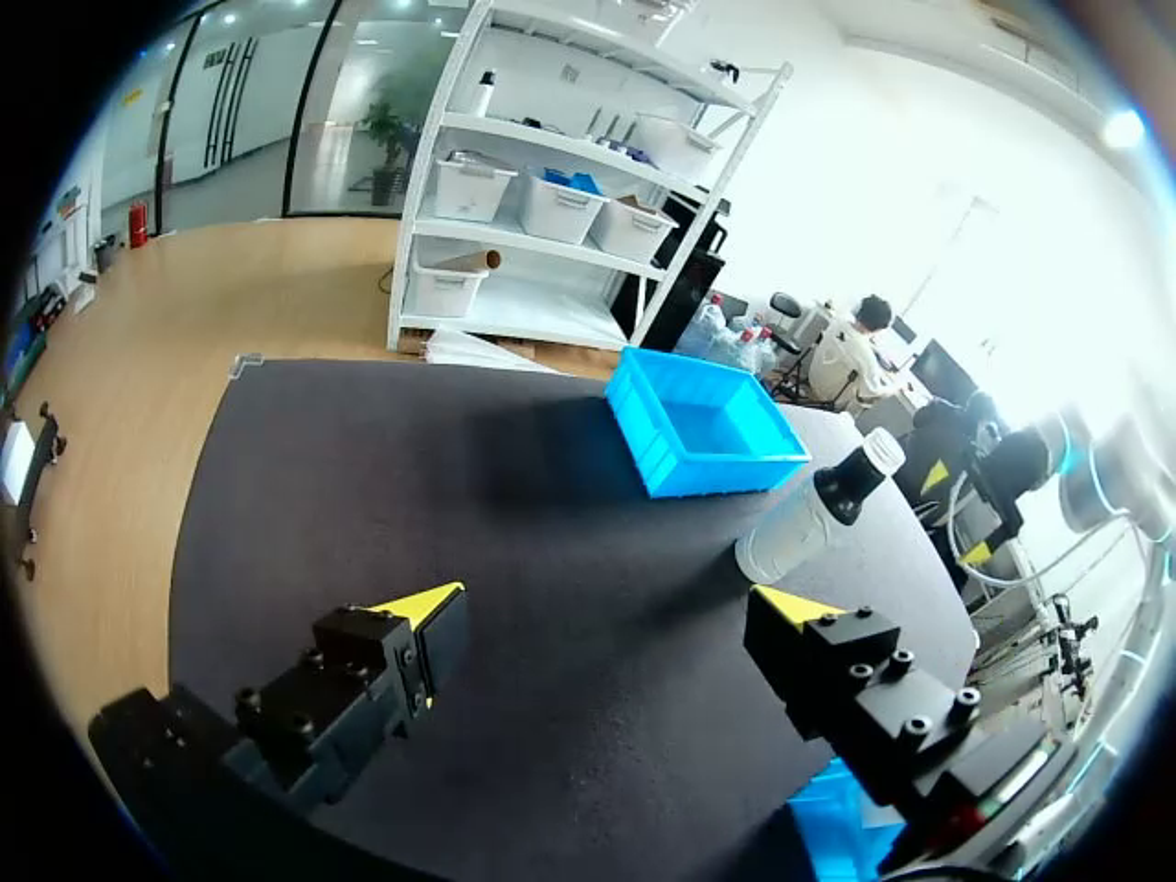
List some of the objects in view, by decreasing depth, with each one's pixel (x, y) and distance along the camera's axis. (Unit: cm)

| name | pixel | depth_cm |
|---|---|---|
| black office chair | [789, 307] | 215.8 |
| clear bottle | [697, 339] | 202.2 |
| white metal shelf | [504, 305] | 161.6 |
| white storage bin | [625, 228] | 133.9 |
| white storage bin | [440, 293] | 131.6 |
| brown cardboard tube | [486, 260] | 130.9 |
| white metal shelf | [506, 232] | 119.3 |
| white storage bin | [548, 210] | 119.1 |
| white storage bin | [682, 151] | 113.8 |
| white storage bin | [471, 186] | 105.1 |
| white metal shelf | [565, 144] | 103.6 |
| blue plastic bin | [689, 427] | 50.8 |
| clear bottle | [820, 511] | 30.4 |

